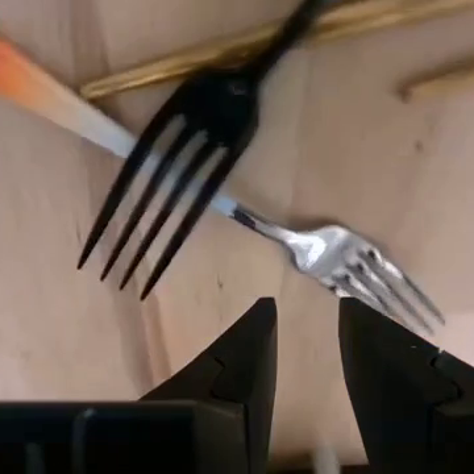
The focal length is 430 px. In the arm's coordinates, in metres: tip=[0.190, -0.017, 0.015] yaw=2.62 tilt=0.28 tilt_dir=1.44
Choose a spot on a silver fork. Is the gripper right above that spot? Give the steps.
Silver fork: pixel (362, 269)
Going straight down, the gripper lands at: (299, 250)
Gap right in the image ≈ 0.021 m
Gap up in the image ≈ -0.011 m
Image right, in the arm's axes = (cos(yaw), sin(yaw)) = (cos(2.62), sin(2.62)) = (-0.867, 0.498)
Image up, in the arm's axes = (-sin(yaw), cos(yaw)) = (-0.498, -0.867)
Move = gap right * image right + gap up * image up = 0.021 * (-0.867, 0.498) + (-0.011) * (-0.498, -0.867) = (-0.013, 0.020) m
Target = tip + move = (0.190, -0.017) + (-0.013, 0.020) = (0.177, 0.003) m
Distance to move = sqrt((-0.013)^2 + 0.020^2) = 0.024 m
Lined up (within 0.02 m)? 0.024 >= 0.02, so no
